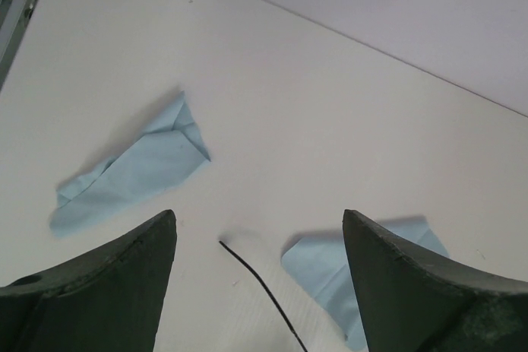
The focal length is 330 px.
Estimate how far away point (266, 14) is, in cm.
30.2
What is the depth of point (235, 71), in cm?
29.7
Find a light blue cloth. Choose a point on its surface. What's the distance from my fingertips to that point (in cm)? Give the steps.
Where the fingertips would meet: at (259, 217), depth ≈ 14.9 cm
Light blue cloth: at (165, 155), depth ≈ 28.0 cm
Forward = object depth − fingertip depth = 28.0 − 14.9 = 13.1 cm
Right of the fingertips ≈ -8.2 cm
Down from the fingertips ≈ -3.8 cm
Straight-line distance = √(forward² + right² + down²) = √(13.1² + (-8.2)² + (-3.8)²) = 15.9 cm
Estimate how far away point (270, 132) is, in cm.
30.1
